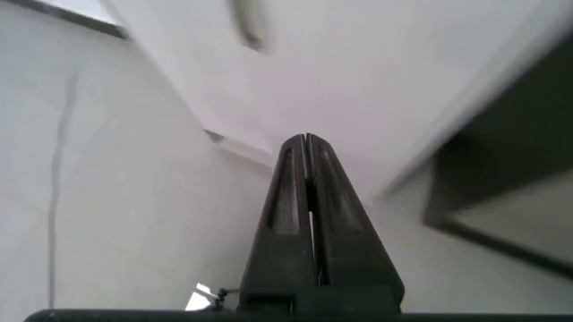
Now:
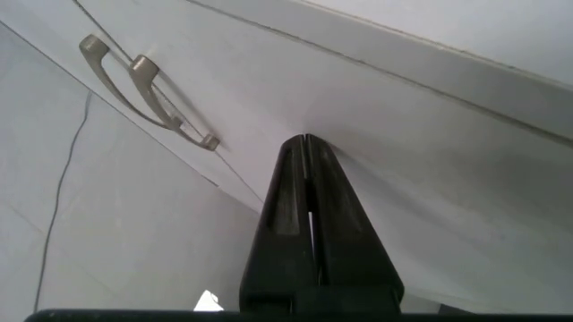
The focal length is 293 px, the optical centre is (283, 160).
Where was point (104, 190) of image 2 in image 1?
[105, 163]
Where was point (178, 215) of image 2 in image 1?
[183, 175]
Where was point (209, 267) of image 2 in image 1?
[220, 217]
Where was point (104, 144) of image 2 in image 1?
[98, 122]
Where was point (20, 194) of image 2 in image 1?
[13, 179]
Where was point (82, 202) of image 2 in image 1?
[83, 178]
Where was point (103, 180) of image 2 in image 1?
[102, 155]
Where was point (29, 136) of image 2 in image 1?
[13, 123]
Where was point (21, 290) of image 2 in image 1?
[30, 267]
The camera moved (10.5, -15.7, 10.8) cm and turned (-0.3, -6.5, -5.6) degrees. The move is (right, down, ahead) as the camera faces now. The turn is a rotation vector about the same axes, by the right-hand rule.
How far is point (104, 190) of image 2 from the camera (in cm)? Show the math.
Same point in image 1: (105, 163)
Lens distortion: small
Without the rotation = (105, 163) rotated by (0.3, 6.5, 5.6) degrees = (148, 147)
Parallax in x = 148 - 104 = 44 px
Pixels from centre = 148 - 283 = -135 px
Depth = (focal length * move right - pixels from centre * move ahead) / parallax = (293 * 10.5 - (-135) * 10.8) / 44 = (3076.5 - (-1458)) / 44 = 4534.5 / 44 = 103.1 cm
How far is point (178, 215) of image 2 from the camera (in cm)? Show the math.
Same point in image 1: (183, 175)
Lens distortion: small
Without the rotation = (183, 175) rotated by (0.3, 6.5, 5.6) degrees = (218, 165)
Parallax in y = 165 - 215 = -50 px
Pixels from centre = 165 - 160 = 5 px
Depth = (focal length * move down - pixels from centre * move ahead) / parallax = (293 * (-15.7) - 5 * 10.8) / (-50) = (-4600.1 - 54) / (-50) = -4654.1 / (-50) = 93.1 cm
